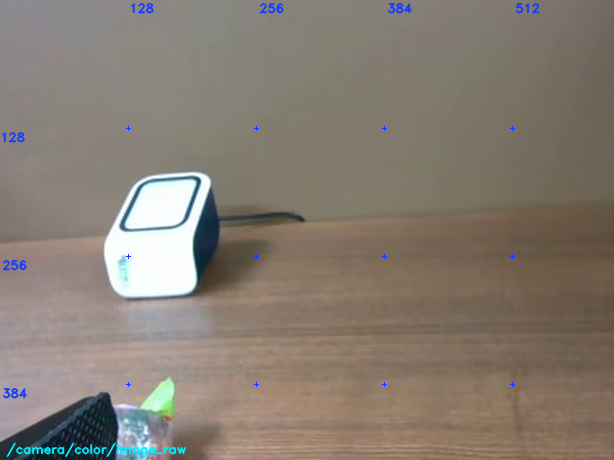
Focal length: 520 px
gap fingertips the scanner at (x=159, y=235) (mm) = 446
